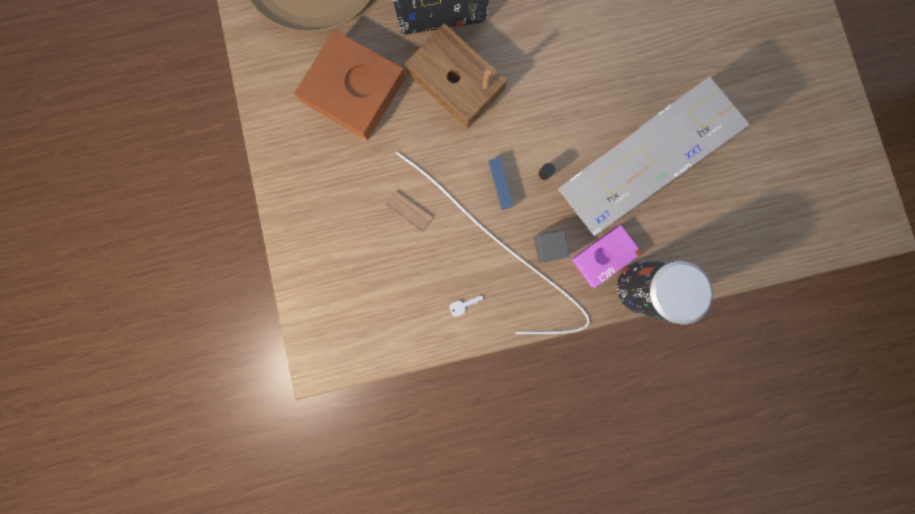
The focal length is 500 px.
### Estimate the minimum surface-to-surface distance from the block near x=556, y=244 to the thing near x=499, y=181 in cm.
about 4.7cm

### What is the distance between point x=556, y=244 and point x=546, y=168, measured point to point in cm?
about 9.7cm

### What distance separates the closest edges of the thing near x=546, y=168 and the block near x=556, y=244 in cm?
about 7.1cm

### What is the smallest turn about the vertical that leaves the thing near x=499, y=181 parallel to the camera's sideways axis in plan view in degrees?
about 75°

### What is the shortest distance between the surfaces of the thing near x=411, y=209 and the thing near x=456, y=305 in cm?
about 10.0cm

